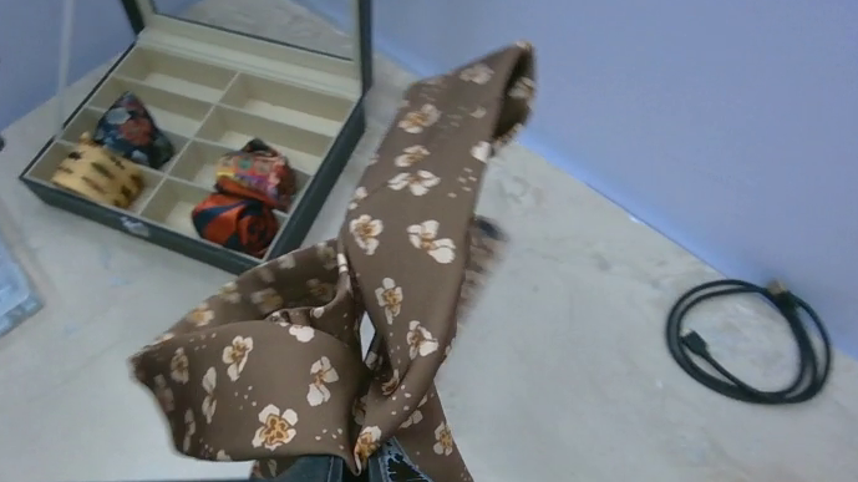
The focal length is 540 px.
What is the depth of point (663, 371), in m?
0.512
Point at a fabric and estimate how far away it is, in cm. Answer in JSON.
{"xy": [127, 135], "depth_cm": 61.2}
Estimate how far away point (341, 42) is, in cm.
75.2
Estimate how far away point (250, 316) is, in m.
0.128
